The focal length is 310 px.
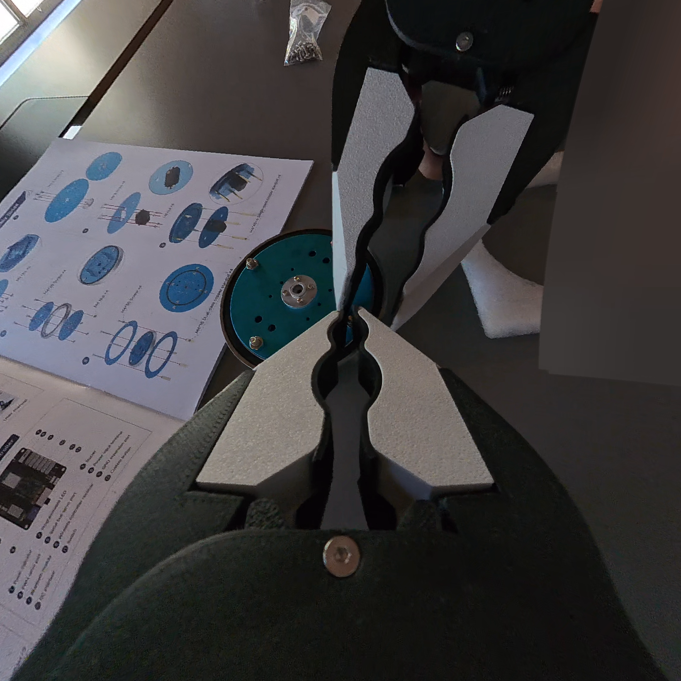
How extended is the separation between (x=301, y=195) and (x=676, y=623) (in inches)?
11.56

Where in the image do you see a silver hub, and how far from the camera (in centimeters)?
(298, 289), 17.1 centimeters

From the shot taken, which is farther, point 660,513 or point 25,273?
point 25,273

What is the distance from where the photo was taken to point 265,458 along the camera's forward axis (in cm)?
7.1

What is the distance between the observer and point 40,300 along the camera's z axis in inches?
9.43

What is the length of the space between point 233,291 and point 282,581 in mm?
157

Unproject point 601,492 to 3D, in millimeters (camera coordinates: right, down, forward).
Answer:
(115, 67, 133)

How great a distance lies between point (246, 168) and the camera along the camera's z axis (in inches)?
10.17

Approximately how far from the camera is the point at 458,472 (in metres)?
0.07

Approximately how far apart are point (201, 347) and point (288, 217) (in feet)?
0.37

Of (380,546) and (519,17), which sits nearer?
(380,546)

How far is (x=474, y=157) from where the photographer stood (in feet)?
0.40

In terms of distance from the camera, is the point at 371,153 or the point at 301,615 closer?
the point at 301,615

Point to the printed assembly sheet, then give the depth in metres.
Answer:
(141,249), 0.243 metres

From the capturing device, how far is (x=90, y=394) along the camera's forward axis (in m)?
0.20

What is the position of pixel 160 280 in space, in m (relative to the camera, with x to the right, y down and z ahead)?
(-0.129, -0.043, 0.227)

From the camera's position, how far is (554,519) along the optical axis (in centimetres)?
5.7

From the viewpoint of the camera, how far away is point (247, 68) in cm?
31.6

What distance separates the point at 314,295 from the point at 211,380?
0.08m

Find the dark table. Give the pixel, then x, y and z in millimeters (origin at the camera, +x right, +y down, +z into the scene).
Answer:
(221,89), at (-117, -248, 310)
